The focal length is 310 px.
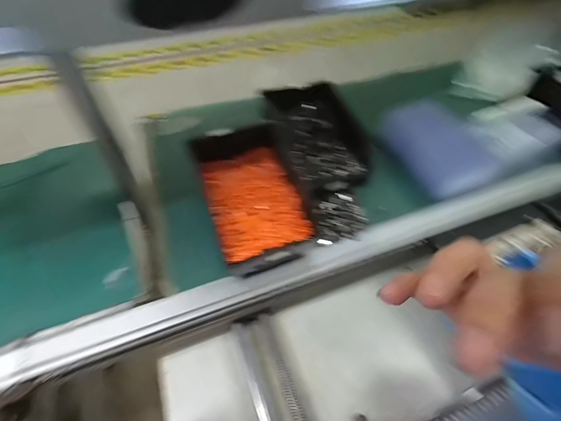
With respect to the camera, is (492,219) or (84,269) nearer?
(492,219)

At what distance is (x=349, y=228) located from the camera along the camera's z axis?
535mm

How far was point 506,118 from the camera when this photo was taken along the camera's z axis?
1.998 feet

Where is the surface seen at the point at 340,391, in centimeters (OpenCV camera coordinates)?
(9.7, 29.0, 49.0)

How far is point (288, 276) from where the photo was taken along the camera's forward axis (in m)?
0.50

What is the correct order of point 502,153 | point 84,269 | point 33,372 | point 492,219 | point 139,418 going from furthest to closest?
point 139,418
point 84,269
point 502,153
point 492,219
point 33,372

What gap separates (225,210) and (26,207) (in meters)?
0.44

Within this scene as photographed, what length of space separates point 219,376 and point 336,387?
190mm

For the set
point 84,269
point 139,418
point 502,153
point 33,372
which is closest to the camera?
point 33,372

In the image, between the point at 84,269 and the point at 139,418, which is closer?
the point at 84,269

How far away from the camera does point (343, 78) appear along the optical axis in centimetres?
112.4

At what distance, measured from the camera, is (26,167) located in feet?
2.04

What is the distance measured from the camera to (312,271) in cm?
50.7

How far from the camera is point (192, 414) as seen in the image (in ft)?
1.52

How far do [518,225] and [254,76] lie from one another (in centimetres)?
139.3

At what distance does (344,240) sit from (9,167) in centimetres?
66.2

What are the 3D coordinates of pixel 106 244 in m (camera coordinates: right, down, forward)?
(-0.401, 0.077, 0.703)

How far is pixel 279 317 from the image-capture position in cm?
53.0

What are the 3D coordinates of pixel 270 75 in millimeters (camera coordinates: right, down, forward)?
(-47, -648, 1472)

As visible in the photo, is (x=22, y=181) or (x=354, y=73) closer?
(x=22, y=181)

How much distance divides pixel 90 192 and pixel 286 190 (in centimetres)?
47.8

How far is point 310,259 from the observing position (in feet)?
1.67

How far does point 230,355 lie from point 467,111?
85.1 centimetres
